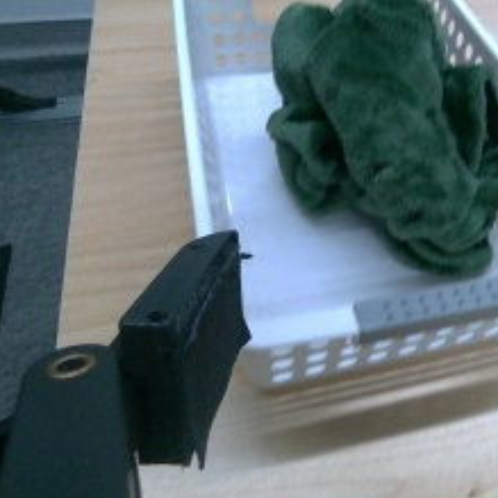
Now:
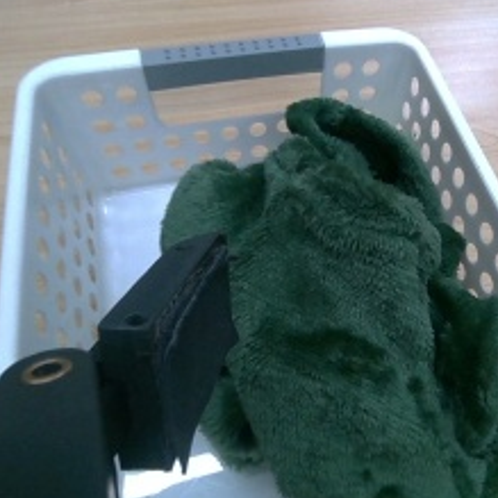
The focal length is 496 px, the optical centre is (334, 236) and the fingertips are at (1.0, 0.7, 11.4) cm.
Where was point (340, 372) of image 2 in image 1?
[386, 89]
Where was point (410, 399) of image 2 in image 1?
[428, 118]
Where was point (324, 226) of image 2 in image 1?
[375, 15]
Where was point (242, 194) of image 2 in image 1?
[320, 15]
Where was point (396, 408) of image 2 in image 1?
[420, 115]
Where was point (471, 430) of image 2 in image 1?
[467, 140]
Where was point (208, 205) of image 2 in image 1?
[297, 25]
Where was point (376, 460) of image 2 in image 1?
[408, 141]
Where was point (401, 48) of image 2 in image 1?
out of view
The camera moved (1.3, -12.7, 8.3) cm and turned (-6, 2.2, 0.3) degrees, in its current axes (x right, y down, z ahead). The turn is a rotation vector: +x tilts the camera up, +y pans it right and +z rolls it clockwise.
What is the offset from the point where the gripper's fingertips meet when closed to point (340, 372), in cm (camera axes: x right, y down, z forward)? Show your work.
Match in image 1: (386, 89)
Lens distortion: small
With the camera's turn undone = (386, 89) rotated by (6, -2.2, -0.3) degrees = (367, 31)
Disparity in y = 31 − 372 = -341 px
Pixels from centre = 31 − 236 = -205 px
Depth = (focal length × move down − pixels from centre × move ahead) ÷ disparity = (496 × (-12.7) − (-205) × 8.3) ÷ (-341) = (-6299.2 − (-1701.5)) ÷ (-341) = -4597.7 ÷ (-341) = 13.5 cm
Right of the camera = (x − centre x) × depth ÷ focal length = (340 − 334) × 13.5 ÷ 496 = 0.2 cm
Down from the camera = (y − centre y) × depth ÷ focal length = (372 − 236) × 13.5 ÷ 496 = 3.7 cm
From the fingertips = (right, down, depth) − fingertips = (0.2, 3.7, 13.5) − (1.0, 0.7, 11.4) = (-0.8, 3.0, 2.1) cm
Between the fingers? no
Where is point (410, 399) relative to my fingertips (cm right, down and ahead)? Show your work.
Match in image 1: (428, 118)
Lens distortion: small
With the camera's turn undone = (428, 118) rotated by (6, -2.2, -0.3) degrees = (410, 62)
Disparity in y = 62 − 399 = -337 px
Pixels from centre = 62 − 236 = -174 px
Depth = (focal length × move down − pixels from centre × move ahead) ÷ disparity = (496 × (-12.7) − (-174) × 8.3) ÷ (-337) = (-6299.2 − (-1444.2)) ÷ (-337) = -4855 ÷ (-337) = 14.4 cm
Right of the camera = (x − centre x) × depth ÷ focal length = (410 − 334) × 14.4 ÷ 496 = 2.2 cm
Down from the camera = (y − centre y) × depth ÷ focal length = (399 − 236) × 14.4 ÷ 496 = 4.7 cm
From the fingertips = (right, down, depth) − fingertips = (2.2, 4.7, 14.4) − (1.0, 0.7, 11.4) = (1.2, 4.0, 3.0) cm
Between the fingers? no
